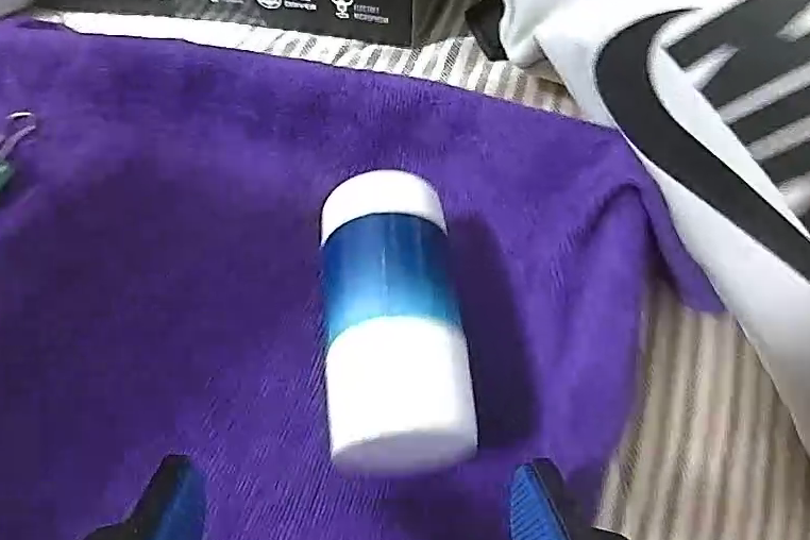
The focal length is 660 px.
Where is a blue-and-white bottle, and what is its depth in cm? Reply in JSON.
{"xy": [397, 320], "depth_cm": 15.6}
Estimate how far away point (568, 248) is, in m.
0.18
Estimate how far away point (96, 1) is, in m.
0.29
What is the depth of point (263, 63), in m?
0.21
